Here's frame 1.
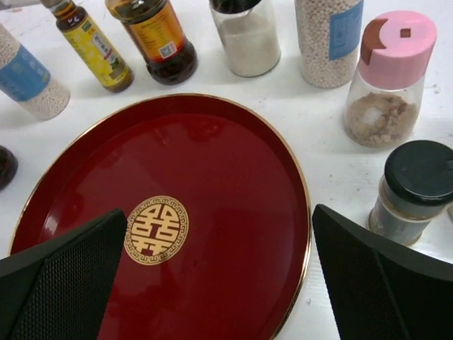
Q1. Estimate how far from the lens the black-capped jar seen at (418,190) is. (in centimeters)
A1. 16.9

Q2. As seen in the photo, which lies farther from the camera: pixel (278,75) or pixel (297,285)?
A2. pixel (278,75)

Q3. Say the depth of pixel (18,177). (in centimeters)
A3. 40.8

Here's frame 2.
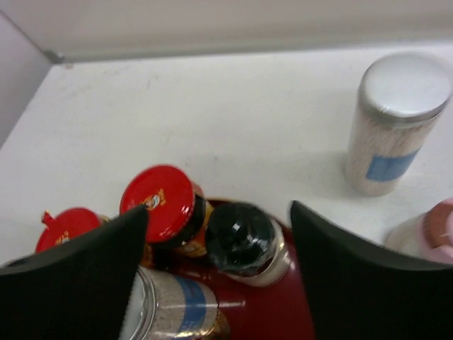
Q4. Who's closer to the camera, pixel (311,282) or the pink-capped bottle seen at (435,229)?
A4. pixel (311,282)

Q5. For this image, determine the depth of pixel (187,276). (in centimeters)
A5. 32.8

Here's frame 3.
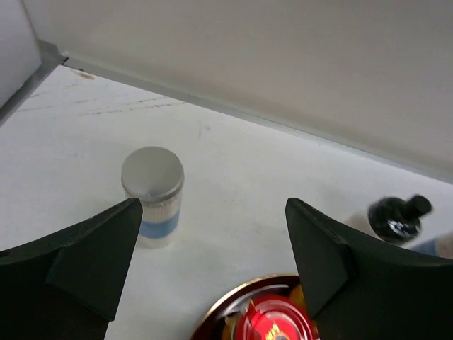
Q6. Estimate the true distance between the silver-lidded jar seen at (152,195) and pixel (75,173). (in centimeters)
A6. 21.9

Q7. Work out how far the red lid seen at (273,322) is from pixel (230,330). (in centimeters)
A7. 4.3

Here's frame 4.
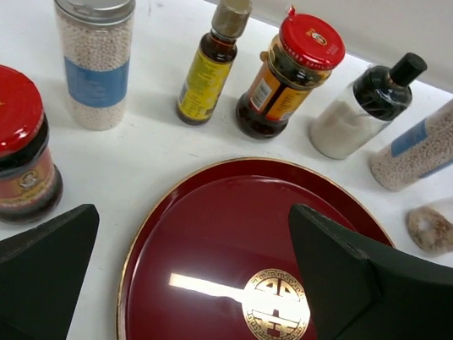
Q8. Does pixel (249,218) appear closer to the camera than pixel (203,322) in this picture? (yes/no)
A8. No

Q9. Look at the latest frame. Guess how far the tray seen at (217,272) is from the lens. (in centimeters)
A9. 31.5

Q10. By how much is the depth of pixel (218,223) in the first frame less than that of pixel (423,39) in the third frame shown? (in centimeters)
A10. 6.9

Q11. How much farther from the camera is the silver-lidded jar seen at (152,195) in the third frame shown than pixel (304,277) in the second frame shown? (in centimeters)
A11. 13.3

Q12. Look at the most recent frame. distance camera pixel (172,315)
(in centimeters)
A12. 28.4

